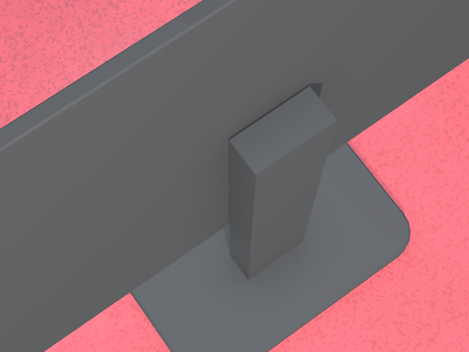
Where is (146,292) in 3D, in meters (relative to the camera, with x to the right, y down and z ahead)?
(-0.071, 0.093, 0.775)

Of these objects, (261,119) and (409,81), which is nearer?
(261,119)

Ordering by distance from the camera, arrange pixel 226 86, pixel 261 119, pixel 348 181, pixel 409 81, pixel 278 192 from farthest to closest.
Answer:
pixel 348 181, pixel 409 81, pixel 278 192, pixel 261 119, pixel 226 86

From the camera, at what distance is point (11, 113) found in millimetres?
833

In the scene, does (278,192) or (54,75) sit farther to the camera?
(54,75)

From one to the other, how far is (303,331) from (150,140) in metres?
0.36

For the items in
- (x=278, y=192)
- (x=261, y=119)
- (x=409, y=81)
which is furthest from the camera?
(x=409, y=81)

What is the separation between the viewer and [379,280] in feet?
2.59

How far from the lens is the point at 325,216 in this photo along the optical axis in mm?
795

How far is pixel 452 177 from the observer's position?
2.677 ft

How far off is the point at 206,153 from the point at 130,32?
358 mm

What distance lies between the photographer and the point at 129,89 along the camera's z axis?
1.291ft

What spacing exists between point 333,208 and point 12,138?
1.517 feet

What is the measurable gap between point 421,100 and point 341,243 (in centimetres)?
15.0

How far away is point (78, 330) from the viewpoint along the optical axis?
0.78m

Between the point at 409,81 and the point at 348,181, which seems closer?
the point at 409,81

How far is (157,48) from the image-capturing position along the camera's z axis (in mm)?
379

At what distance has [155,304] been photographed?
77.2 centimetres

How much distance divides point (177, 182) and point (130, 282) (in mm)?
145

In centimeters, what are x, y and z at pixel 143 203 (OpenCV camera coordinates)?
(-5.0, 1.5, 53.2)

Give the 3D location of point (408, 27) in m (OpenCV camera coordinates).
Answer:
(0.102, -0.087, 0.569)

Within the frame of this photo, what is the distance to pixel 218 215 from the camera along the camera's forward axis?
2.163ft

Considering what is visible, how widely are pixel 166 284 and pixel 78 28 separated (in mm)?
247
